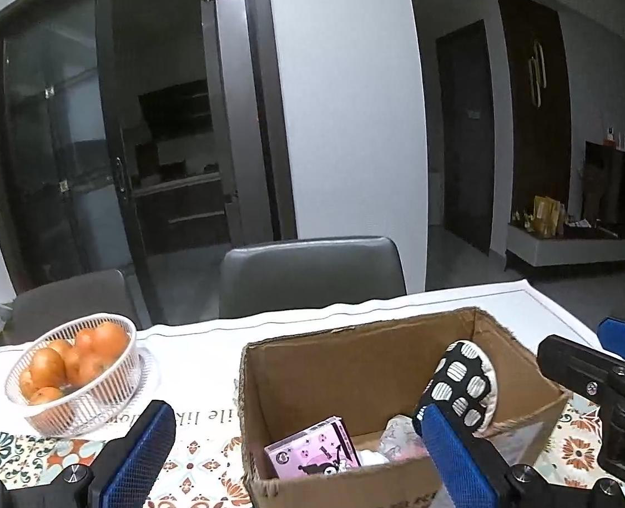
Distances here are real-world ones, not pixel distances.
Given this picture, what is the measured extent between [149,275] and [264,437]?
144.3cm

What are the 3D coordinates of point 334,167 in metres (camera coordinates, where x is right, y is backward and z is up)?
(0.089, -1.349, 0.349)

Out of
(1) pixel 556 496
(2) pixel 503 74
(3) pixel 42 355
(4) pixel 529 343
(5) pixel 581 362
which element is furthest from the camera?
(2) pixel 503 74

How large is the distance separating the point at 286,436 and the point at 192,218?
3.14m

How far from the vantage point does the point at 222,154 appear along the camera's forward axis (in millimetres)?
1523

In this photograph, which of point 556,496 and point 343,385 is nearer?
point 556,496

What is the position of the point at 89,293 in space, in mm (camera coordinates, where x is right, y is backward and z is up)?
(-485, -625, -69)

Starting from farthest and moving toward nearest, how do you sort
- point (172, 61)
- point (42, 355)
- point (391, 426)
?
1. point (172, 61)
2. point (42, 355)
3. point (391, 426)

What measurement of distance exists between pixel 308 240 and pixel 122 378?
1.427 ft

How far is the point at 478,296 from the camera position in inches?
24.42

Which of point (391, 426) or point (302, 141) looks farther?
point (302, 141)

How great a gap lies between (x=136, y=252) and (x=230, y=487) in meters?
1.41

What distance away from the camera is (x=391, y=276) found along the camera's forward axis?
65.8cm

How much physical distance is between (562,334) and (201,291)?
7.555 ft

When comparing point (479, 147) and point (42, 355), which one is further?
point (479, 147)

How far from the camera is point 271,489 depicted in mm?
148

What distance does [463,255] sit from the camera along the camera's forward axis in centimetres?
277.4

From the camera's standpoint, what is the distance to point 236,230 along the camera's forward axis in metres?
1.64

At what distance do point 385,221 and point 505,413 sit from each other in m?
1.23

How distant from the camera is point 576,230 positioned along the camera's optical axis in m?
2.01

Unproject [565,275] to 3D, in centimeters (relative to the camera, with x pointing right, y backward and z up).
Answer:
(207.2, -223.3, -7.4)

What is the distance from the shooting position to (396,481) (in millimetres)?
162

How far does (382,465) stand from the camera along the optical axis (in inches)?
6.12
